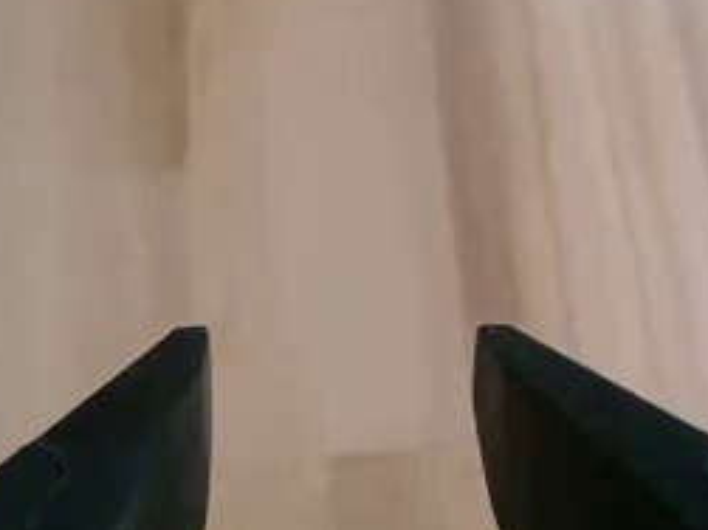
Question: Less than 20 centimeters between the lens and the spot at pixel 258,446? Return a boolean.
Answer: False

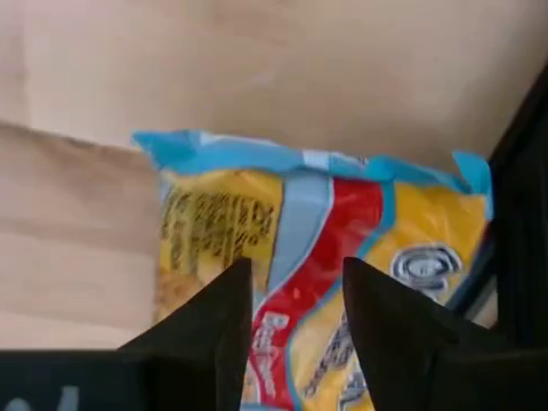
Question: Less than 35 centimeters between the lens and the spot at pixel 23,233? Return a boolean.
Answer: True

